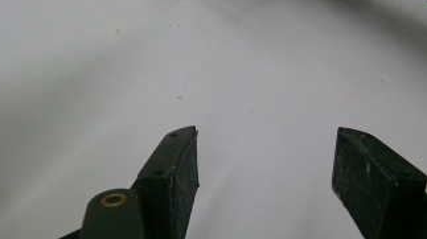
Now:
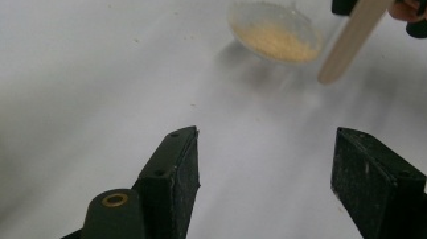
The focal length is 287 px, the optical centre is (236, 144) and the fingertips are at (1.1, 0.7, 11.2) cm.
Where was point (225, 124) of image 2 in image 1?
[216, 117]
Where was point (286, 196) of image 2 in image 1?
[285, 192]
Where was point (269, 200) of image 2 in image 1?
[267, 197]
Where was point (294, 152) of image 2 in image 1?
[291, 145]
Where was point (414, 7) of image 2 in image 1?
out of view
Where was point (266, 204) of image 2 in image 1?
[264, 201]
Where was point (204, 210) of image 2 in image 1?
[202, 208]
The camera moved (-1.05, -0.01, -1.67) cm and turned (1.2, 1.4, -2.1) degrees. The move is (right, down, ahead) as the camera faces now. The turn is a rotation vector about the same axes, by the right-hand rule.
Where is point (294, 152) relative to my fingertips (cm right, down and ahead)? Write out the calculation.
In image 1: (291, 145)
Lens distortion: small
Corrected for the turn = (291, 145) rotated by (-1.2, -1.4, 2.1) degrees = (284, 153)
Parallax in x = 284 − 294 = -10 px
Pixels from centre = 284 − 236 = 48 px
Depth = (focal length × move right − pixels from centre × move ahead) / parallax = (287 × (-1.05) − 48 × (-1.67)) / (-10) = (-301.35 − (-80.16)) / (-10) = -221.19 / (-10) = 22.1 cm
Right of the camera = (x − centre x) × depth / focal length = (294 − 236) × 22.1 / 287 = 4.5 cm
Down from the camera = (y − centre y) × depth / focal length = (152 − 144) × 22.1 / 287 = 0.6 cm
From the fingertips = (right, down, depth) − fingertips = (4.5, 0.6, 22.1) − (1.1, 0.7, 11.2) = (3.4, -0.1, 10.9) cm
Between the fingers? no
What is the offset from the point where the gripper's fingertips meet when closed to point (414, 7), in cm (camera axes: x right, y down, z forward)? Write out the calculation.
In image 1: out of view, so can't triangulate
Depth by eye ≈ 21.5 cm
Right of the camera ≈ 13.5 cm
Down from the camera ≈ -10.4 cm
From the fingertips = (right, down, depth) − fingertips = (13.5, -10.4, 21.5) − (1.1, 0.7, 11.2) = (12.4, -11.1, 10.3) cm
Between the fingers? no
